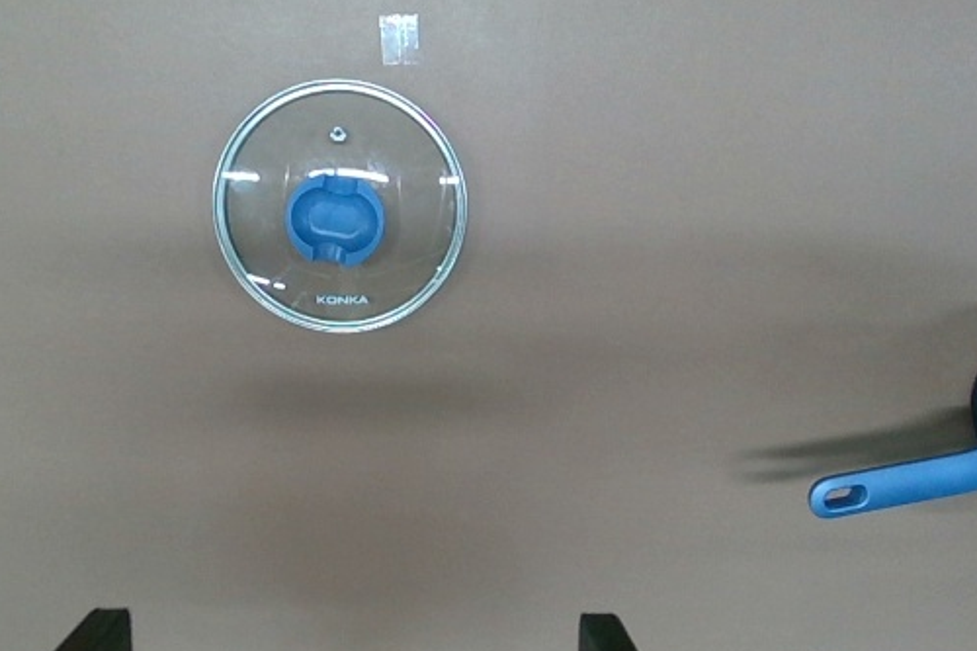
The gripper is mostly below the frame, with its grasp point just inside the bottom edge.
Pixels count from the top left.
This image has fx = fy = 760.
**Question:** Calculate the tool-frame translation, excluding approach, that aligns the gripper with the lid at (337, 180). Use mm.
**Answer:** 37 to the left and 138 up

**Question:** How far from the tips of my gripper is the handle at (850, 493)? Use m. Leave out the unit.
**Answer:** 0.438

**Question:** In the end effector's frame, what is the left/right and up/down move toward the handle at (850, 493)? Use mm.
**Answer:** 296 to the right and 64 down

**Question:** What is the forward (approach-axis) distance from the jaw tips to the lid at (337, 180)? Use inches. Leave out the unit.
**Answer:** 13.9

